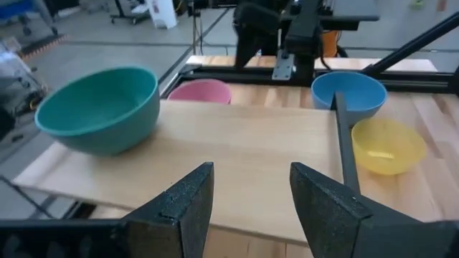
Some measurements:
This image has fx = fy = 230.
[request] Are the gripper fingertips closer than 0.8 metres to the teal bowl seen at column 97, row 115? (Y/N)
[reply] Y.
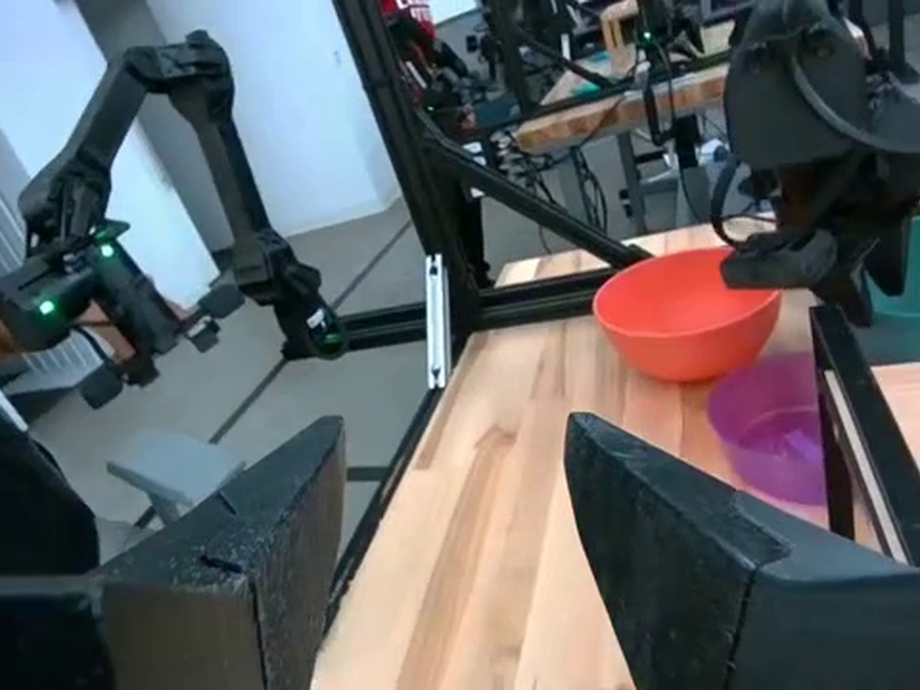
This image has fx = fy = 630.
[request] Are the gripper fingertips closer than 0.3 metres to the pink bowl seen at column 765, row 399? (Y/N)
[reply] N.
